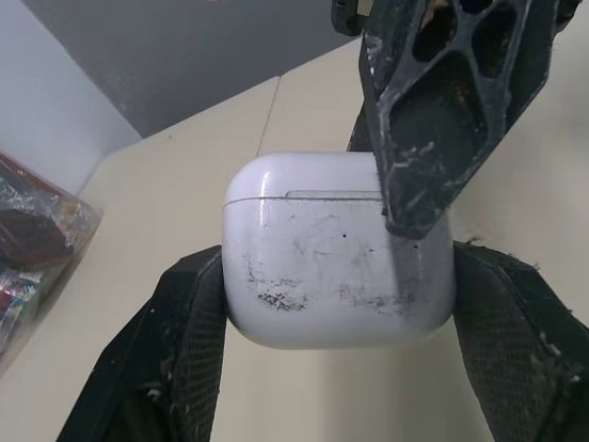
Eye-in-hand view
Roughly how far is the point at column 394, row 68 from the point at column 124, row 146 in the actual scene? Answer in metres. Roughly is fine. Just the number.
0.84
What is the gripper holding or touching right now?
A white earbud case
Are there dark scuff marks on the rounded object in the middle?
Yes, there are dark scuff marks on its front.
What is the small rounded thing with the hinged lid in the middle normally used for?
It is normally used to store and charge wireless earbuds.
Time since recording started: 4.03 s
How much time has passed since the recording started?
4.03 seconds have passed since the recording started.
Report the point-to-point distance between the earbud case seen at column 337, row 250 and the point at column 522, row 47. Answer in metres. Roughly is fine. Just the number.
0.05
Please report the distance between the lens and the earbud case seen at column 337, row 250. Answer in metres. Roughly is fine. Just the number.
0.08
